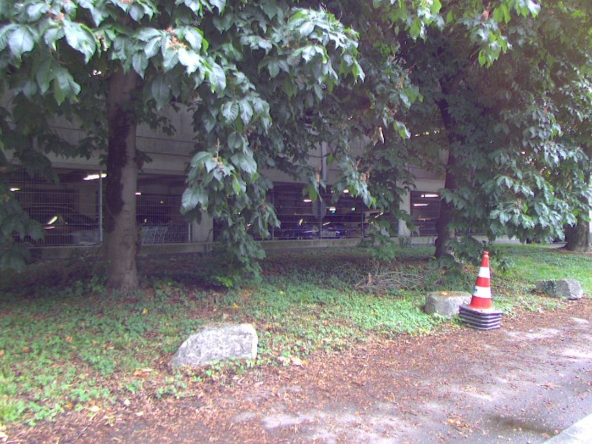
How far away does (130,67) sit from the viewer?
3235 millimetres

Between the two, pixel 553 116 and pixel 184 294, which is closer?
pixel 184 294

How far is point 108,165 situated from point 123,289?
5.13ft

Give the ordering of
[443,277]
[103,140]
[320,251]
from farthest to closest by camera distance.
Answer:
1. [320,251]
2. [443,277]
3. [103,140]

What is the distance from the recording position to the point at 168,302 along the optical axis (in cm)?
665

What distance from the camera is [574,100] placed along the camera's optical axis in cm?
911

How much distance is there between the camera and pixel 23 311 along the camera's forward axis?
18.6 ft

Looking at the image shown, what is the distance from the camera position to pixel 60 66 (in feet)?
11.4

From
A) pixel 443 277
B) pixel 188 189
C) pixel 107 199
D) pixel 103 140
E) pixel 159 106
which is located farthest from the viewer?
pixel 443 277

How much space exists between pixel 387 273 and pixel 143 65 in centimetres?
783

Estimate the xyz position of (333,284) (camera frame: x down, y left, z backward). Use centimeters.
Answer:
(103, -62, -928)

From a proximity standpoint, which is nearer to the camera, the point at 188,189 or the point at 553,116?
the point at 188,189

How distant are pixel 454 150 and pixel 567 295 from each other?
318cm

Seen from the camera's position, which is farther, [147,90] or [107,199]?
[107,199]

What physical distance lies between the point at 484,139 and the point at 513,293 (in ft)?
8.61

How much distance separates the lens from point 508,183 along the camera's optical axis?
8.68 metres

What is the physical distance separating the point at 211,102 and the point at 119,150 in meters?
3.70

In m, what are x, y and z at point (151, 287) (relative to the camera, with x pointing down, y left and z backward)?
(0.84, 1.95, -7.27)

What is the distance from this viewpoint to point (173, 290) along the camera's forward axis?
7.20 metres

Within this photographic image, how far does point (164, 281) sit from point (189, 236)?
5.49 meters

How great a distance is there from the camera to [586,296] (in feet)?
32.1

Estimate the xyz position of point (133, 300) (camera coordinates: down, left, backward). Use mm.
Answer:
(919, 1982, -6556)

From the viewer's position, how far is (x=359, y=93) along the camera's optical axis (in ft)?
18.7
